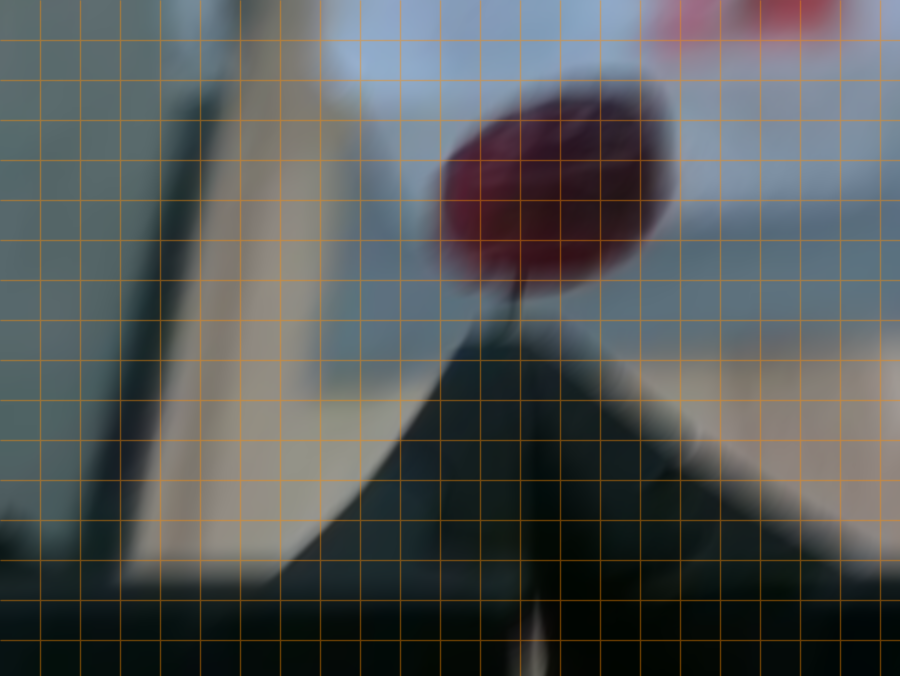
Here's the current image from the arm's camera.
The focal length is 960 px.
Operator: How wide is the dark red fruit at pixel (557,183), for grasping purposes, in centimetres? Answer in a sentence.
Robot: To grasp the dark red fruit at pixel (557,183), the gripper must open about 2.7 cm.
